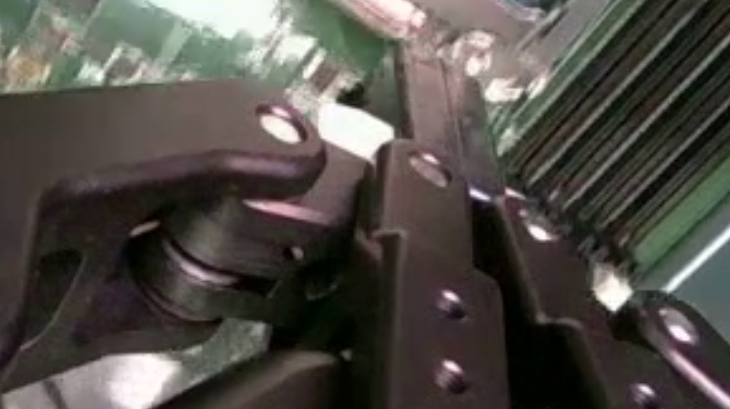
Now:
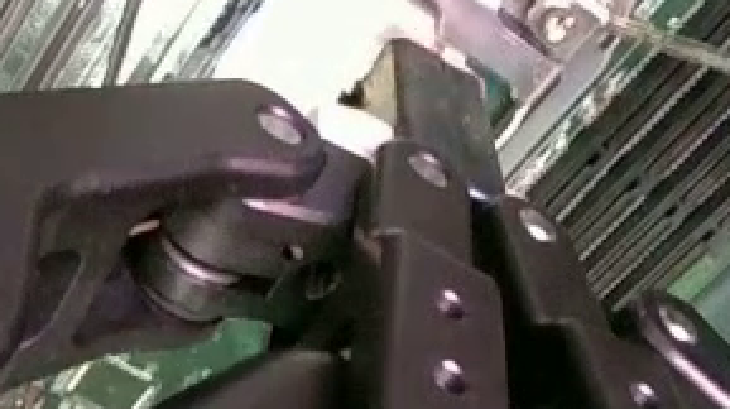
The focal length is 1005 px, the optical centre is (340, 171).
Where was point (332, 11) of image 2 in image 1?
out of view
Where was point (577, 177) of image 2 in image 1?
out of view
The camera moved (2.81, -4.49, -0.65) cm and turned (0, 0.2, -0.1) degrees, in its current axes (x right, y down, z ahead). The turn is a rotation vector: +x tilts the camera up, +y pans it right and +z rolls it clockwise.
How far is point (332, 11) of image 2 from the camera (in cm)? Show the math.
In image 1: out of view, so can't triangulate
Depth: about 17.4 cm
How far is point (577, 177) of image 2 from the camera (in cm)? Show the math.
In image 1: out of view, so can't triangulate
Depth: about 19.6 cm
